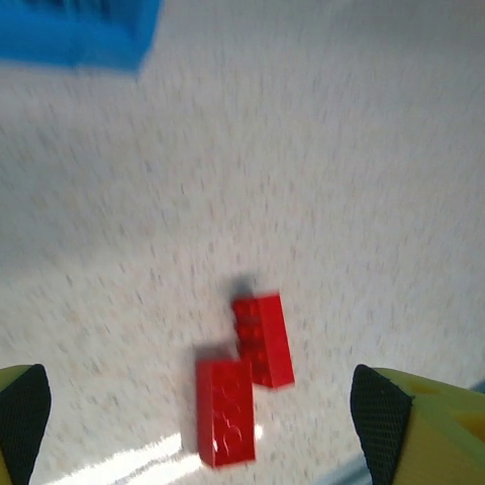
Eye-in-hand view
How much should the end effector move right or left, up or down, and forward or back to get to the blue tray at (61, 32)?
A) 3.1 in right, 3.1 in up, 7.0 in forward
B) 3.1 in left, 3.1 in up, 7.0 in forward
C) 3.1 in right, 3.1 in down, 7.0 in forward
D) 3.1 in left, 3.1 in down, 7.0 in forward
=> B) 3.1 in left, 3.1 in up, 7.0 in forward
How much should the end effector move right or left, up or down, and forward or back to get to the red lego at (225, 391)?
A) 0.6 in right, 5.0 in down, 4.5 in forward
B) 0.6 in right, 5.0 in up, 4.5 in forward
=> A) 0.6 in right, 5.0 in down, 4.5 in forward
